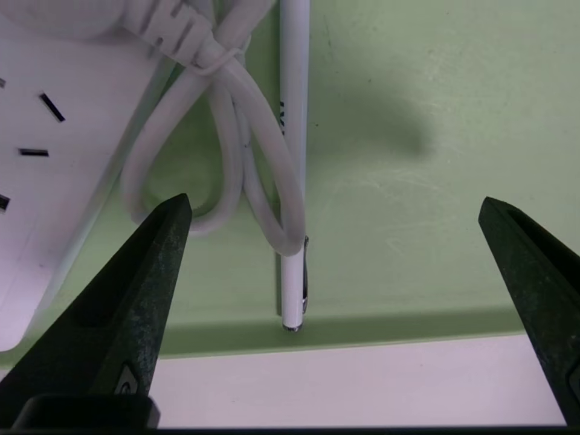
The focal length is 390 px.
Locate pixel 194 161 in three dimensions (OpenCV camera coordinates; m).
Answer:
(-0.034, -0.020, 0.139)

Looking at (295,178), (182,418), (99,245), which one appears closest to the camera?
(295,178)

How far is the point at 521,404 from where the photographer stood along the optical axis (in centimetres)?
23.0

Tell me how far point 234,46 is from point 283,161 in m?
0.037

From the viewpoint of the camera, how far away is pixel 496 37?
0.422 ft

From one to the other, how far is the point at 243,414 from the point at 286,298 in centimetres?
8.7

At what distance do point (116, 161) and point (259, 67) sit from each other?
5.4cm

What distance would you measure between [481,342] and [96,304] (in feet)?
0.626

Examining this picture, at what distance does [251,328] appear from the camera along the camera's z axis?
0.175 meters

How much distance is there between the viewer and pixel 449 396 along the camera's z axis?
21.8 centimetres

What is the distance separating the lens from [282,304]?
0.548 feet

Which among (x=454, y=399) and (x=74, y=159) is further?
(x=454, y=399)

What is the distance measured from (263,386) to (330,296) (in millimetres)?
66

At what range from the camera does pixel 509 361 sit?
0.210 meters

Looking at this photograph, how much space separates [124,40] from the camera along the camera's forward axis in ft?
0.304

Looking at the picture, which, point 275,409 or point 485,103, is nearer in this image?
point 485,103

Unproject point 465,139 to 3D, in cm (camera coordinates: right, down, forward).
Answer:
(6.6, -3.0, 14.5)

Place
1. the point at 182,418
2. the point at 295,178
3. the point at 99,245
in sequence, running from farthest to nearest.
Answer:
the point at 182,418 > the point at 99,245 > the point at 295,178

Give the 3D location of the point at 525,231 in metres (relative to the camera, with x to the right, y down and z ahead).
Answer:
(0.064, 0.004, 0.103)

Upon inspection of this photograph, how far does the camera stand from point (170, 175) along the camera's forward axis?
14.1 centimetres

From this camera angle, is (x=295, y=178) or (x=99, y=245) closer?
(x=295, y=178)

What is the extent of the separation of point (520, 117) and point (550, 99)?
12 millimetres

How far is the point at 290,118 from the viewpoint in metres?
0.128
